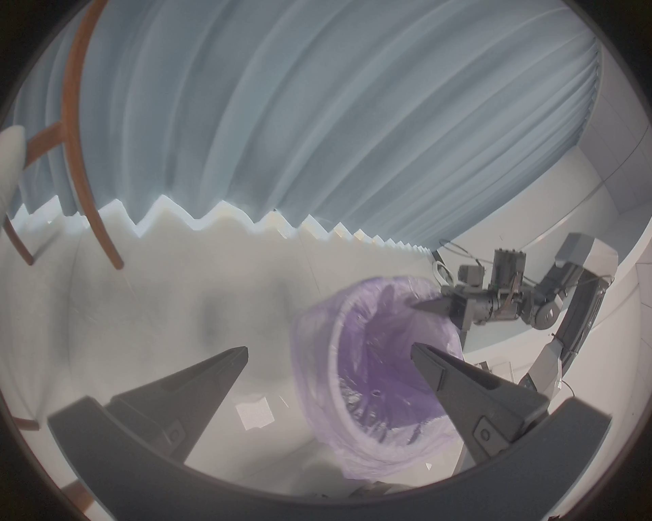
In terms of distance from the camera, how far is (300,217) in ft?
2.24

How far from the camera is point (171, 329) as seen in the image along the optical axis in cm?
32.2

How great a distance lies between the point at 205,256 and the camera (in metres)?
0.46

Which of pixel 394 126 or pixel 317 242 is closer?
pixel 394 126

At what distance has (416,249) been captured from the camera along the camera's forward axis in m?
1.74

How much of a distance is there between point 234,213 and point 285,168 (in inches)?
11.04

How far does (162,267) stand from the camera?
0.37 m

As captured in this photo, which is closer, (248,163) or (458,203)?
(248,163)

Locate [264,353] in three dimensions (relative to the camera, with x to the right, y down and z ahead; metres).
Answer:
(-0.168, 0.254, 0.434)

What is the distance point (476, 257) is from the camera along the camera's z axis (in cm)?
176.3

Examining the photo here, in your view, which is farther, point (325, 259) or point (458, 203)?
point (458, 203)

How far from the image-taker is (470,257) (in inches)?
72.19

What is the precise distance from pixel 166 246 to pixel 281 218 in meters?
0.43

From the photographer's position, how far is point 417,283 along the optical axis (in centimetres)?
23.3

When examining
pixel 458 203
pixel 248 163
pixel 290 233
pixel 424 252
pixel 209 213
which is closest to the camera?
pixel 248 163

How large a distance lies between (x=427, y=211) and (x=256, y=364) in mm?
1272

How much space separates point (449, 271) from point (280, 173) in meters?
2.35

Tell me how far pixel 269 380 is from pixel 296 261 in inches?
16.42

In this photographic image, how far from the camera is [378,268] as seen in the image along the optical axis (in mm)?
1039

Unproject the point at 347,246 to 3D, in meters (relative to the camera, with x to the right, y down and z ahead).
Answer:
(0.118, -0.074, 0.942)

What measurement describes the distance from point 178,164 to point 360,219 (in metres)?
0.82

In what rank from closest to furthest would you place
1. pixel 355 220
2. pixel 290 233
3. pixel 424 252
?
pixel 290 233 < pixel 355 220 < pixel 424 252

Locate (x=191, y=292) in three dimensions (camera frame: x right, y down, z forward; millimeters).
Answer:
(-355, 85, 392)
